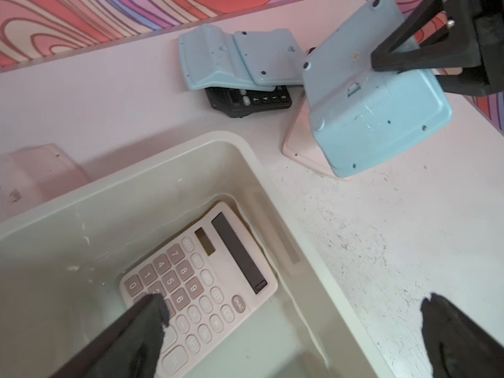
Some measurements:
Annotating this image, I draw a line starting at the calculator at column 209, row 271 and ending at the gripper. Does it head left or right? Answer: Right.
If the image were mistakenly rotated 180 degrees, which side of centre would the storage box at column 45, row 266 land on, right or left? Answer: Right.
